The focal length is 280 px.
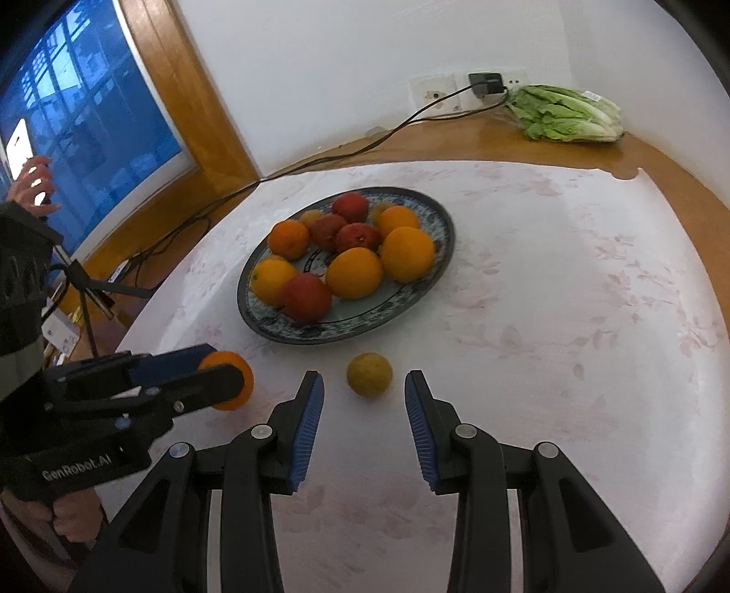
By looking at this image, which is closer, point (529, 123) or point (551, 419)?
point (551, 419)

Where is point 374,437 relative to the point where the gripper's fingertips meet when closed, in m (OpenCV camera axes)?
(0.003, 0.030, 0.002)

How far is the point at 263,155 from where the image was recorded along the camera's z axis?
0.460 meters

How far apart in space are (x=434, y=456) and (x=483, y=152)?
37.2 cm

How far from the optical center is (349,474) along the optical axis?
0.121 m

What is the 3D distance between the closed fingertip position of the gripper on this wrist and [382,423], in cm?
2.5

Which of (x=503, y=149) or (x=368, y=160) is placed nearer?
(x=503, y=149)

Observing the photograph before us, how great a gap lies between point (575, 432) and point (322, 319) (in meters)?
0.163

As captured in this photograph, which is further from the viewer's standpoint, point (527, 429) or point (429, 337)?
point (429, 337)

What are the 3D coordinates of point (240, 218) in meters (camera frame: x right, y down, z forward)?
(-0.180, -0.126, 0.362)

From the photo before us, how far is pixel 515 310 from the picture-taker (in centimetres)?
15.2

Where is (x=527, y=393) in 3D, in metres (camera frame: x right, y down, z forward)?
(0.082, 0.044, 0.120)

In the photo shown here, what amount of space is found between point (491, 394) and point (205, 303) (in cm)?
26.1

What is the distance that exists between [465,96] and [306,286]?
0.523 m

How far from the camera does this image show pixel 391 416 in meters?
0.136

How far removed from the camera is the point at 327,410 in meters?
0.148

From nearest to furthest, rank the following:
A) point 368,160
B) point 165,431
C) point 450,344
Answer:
point 165,431 → point 450,344 → point 368,160

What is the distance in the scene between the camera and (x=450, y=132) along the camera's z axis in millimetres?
385

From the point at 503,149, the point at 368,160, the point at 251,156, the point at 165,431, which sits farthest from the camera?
the point at 251,156

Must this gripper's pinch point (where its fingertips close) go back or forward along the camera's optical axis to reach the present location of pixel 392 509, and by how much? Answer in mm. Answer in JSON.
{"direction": "back", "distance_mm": 25}

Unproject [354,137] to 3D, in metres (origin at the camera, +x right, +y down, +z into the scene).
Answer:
(-0.022, -0.322, 0.470)

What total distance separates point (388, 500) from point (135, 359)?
15.9cm

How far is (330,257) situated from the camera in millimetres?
228

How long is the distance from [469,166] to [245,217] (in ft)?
0.995

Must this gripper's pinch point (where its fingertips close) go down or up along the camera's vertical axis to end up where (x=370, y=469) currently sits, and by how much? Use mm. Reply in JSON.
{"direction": "down", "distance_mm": 43}

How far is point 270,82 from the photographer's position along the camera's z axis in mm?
356

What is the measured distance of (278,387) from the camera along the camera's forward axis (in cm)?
16.6
